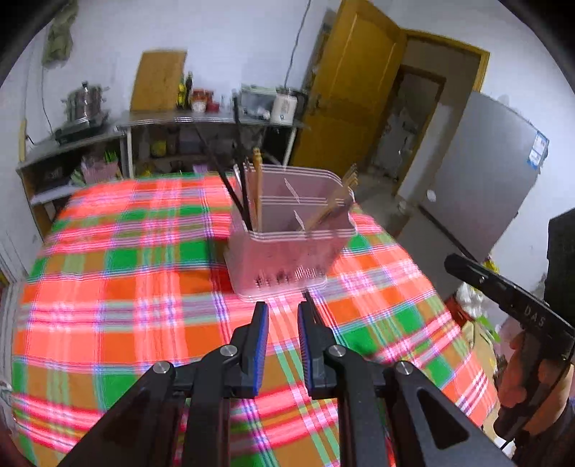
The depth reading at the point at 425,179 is 2.40 m.
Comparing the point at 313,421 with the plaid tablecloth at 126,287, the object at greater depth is the plaid tablecloth at 126,287.
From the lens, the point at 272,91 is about 1.18 m away.
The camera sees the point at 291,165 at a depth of 1.60 m.
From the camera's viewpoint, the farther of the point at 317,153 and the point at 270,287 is the point at 317,153.
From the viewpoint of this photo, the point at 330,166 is 1.81 m away.
